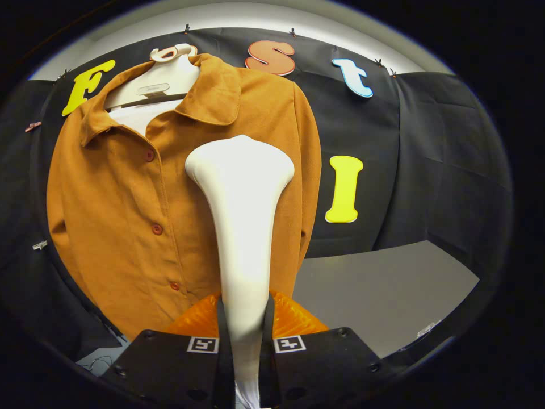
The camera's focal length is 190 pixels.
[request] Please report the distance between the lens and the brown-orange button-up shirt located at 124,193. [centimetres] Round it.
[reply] About 18 centimetres.
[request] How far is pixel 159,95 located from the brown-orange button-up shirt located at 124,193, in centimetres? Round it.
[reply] About 16 centimetres.
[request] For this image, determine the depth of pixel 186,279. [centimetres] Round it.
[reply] About 21 centimetres.
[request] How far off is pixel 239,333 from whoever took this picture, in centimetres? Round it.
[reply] About 9 centimetres.
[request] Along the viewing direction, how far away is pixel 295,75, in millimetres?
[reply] About 573 millimetres.
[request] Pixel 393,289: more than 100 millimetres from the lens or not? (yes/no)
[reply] Yes.
